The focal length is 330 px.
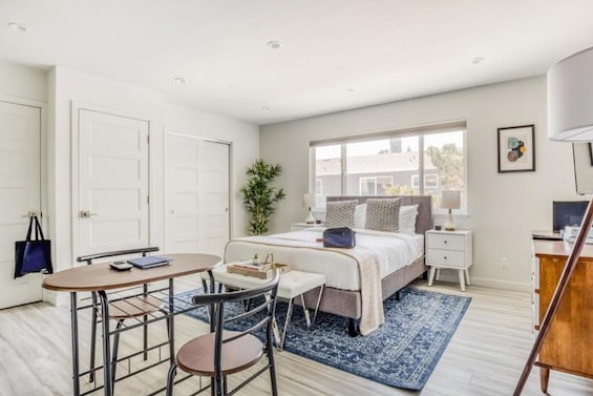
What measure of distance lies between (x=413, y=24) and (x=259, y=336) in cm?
285

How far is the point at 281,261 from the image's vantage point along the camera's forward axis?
3103 mm

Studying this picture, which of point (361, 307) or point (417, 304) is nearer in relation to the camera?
point (361, 307)

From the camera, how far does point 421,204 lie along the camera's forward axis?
170 inches

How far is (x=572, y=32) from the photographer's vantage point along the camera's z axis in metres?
2.66

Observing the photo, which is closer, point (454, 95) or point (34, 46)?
point (34, 46)

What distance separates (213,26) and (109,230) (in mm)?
2793

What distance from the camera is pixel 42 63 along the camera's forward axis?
3.60m

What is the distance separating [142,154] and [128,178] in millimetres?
360

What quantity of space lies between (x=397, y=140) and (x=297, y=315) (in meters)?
3.00

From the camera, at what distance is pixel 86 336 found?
2798 mm

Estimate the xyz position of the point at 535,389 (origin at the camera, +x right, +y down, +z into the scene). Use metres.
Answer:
(1.42, 1.13, 1.89)

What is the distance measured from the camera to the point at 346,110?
17.2 feet

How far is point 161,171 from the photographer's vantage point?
15.4ft

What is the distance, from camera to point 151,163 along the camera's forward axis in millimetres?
4523

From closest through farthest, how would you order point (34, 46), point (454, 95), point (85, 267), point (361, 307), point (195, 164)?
point (85, 267)
point (361, 307)
point (34, 46)
point (454, 95)
point (195, 164)

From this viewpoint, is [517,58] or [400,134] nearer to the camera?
[517,58]

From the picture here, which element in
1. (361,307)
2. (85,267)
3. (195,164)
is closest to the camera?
(85,267)

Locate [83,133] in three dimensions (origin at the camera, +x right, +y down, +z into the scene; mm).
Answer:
(-2457, -743, 3881)

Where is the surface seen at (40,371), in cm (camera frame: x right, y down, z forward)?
(-169, 115, 226)

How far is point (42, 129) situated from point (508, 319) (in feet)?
17.3

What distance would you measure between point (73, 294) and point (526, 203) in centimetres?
436

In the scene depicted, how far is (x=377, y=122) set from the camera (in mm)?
4912
